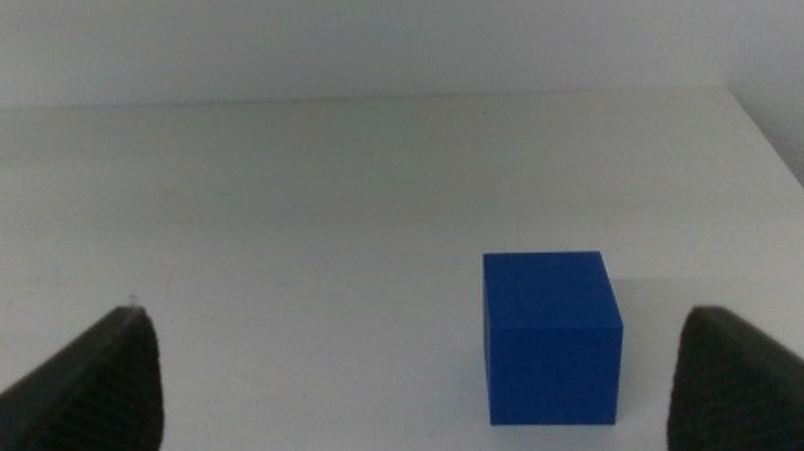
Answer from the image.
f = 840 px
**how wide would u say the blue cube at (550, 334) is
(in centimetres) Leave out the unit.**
5.1

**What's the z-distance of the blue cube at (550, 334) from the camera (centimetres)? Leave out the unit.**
32.0

